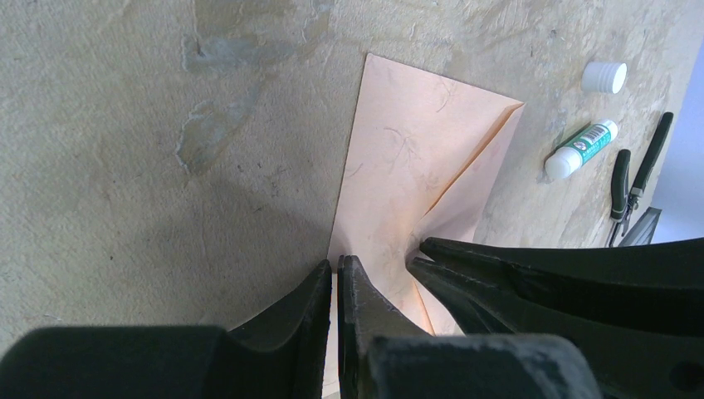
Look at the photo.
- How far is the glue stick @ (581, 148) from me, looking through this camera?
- 0.250 meters
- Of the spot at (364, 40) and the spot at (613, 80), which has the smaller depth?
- the spot at (364, 40)
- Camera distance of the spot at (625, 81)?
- 0.306 meters
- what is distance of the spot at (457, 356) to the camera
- 0.032 meters
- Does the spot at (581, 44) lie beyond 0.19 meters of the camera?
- yes
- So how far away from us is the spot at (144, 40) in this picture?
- 0.086 meters
